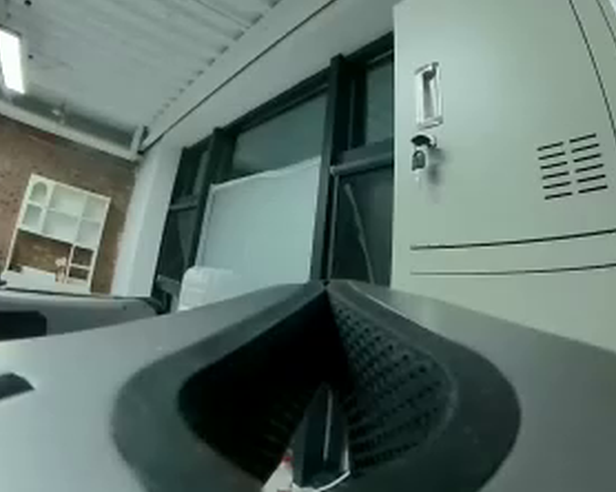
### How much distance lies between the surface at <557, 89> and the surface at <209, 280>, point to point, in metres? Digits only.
1.47

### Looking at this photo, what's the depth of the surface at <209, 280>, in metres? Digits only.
1.53

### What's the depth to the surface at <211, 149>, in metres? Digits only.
3.11

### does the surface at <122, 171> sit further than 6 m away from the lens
no

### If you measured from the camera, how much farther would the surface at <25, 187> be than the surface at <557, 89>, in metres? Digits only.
3.39

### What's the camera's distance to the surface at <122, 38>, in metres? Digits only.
2.16

